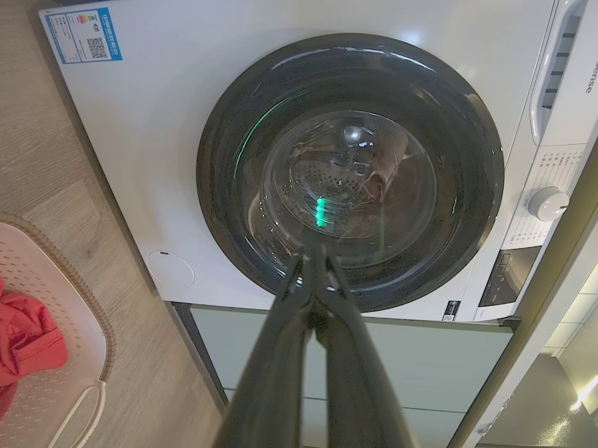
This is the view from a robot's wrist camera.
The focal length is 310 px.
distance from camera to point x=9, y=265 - 383 millimeters
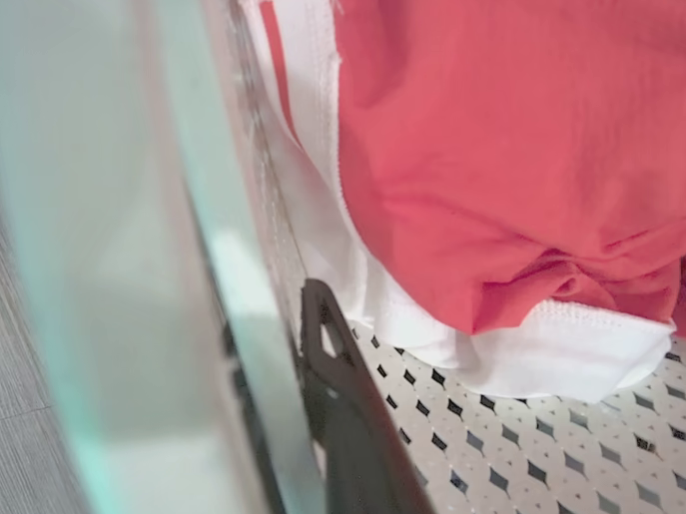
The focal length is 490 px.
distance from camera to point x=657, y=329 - 176 millimeters
